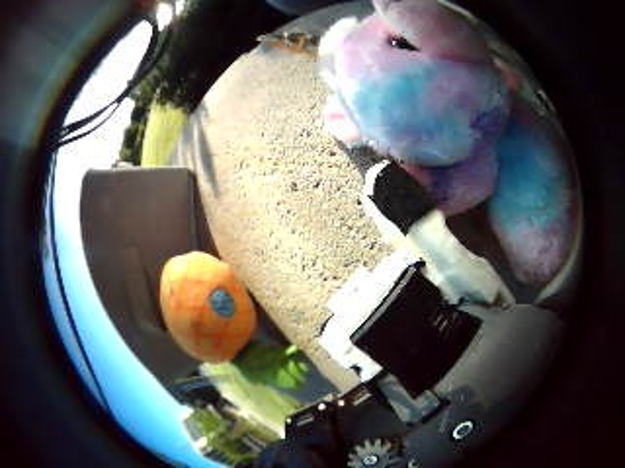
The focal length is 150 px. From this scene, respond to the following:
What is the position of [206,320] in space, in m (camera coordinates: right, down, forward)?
(-0.073, 0.063, 0.078)

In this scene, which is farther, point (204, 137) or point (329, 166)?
point (204, 137)

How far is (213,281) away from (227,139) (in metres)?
0.134

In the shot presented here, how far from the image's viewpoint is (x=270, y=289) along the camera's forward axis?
12.6 cm

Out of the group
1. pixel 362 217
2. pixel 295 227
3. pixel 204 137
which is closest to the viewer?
pixel 362 217

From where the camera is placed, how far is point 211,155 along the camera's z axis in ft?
0.451

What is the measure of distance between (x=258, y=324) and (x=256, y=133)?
197 millimetres

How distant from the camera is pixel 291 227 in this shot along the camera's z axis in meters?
0.104

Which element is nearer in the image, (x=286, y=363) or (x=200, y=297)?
(x=200, y=297)

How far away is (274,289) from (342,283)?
0.063 meters

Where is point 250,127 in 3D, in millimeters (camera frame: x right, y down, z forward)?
(-52, -88, 106)

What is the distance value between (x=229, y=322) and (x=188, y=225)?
14.8cm

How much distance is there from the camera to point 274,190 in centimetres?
10.5

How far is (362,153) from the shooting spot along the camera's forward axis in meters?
0.075

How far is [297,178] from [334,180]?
0.026 meters

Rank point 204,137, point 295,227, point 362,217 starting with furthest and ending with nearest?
point 204,137 → point 295,227 → point 362,217

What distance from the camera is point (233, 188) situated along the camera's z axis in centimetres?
12.6

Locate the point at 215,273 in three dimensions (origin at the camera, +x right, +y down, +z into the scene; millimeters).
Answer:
(-78, 36, 105)

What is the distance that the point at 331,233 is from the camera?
0.091 metres

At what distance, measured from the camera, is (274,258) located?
0.116m

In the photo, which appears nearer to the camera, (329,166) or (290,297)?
(329,166)

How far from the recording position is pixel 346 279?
0.092 meters

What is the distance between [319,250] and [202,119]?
237mm
